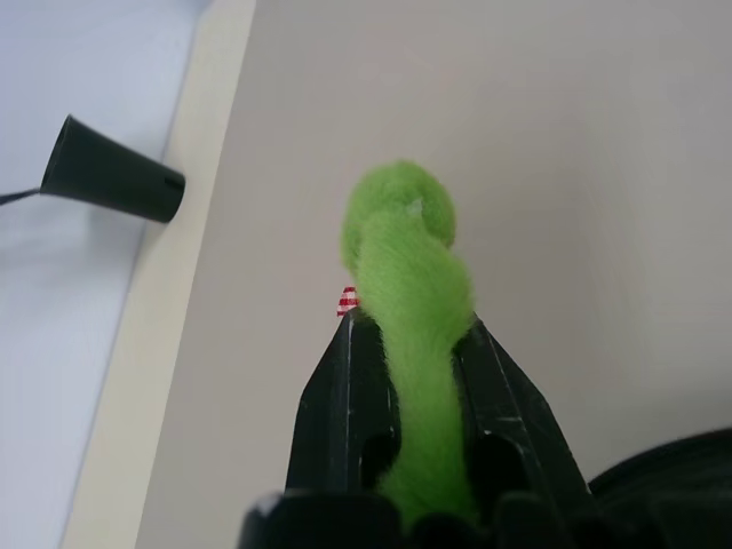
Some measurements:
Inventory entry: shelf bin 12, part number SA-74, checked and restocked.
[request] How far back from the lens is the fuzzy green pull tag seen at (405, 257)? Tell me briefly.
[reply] The depth is 7.4 cm.
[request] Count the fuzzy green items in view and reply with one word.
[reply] One
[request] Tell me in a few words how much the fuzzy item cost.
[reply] Can't tell from the photo.
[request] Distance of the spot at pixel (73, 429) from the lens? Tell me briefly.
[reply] It's about 46.9 cm away.
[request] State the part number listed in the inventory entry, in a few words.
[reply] Part number SA-74
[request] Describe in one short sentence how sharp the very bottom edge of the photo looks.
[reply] The dark parts along the bottom edge are blurry and out of focus.
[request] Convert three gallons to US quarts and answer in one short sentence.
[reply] Three US gallons equal 12 US quarts.
